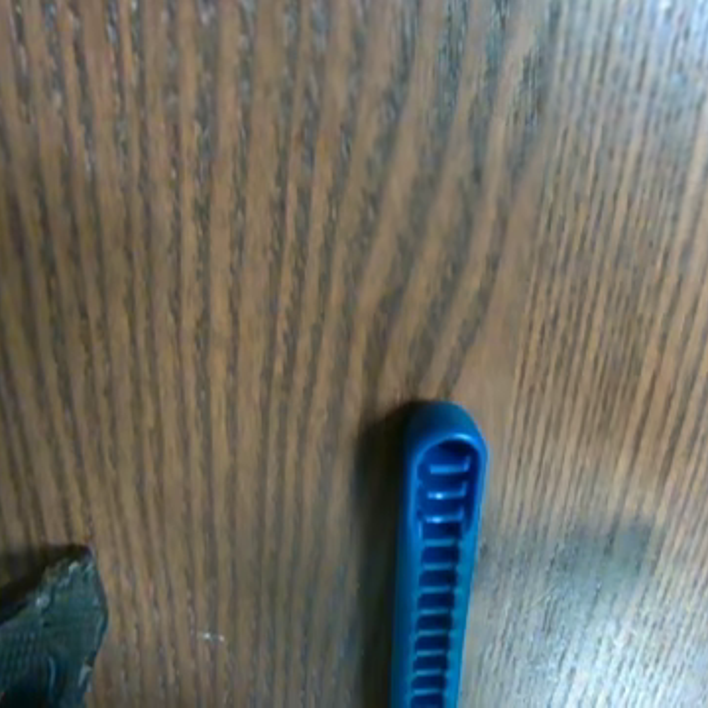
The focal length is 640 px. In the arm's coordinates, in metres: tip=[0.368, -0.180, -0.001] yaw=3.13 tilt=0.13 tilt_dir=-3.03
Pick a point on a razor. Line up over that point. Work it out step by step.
Razor: pixel (435, 551)
Where the gripper would land: (407, 585)
Gap right in the image ~ 0.004 m
Gap up in the image ~ 0.005 m
Image right, in the arm's axes = (cos(yaw), sin(yaw)) = (cos(3.13), sin(3.13)) = (-1.000, 0.012)
Image up, in the arm's axes = (-sin(yaw), cos(yaw)) = (-0.012, -1.000)
Move = gap right * image right + gap up * image up = 0.004 * (-1.000, 0.012) + 0.005 * (-0.012, -1.000) = (-0.004, -0.005) m
Target = tip + move = (0.368, -0.180) + (-0.004, -0.005) = (0.364, -0.185) m
Distance to move = sqrt((-0.004)**2 + (-0.005)**2) = 0.006 m
Lined up before the move (within 0.02 m)? 0.006 < 0.02, so yes
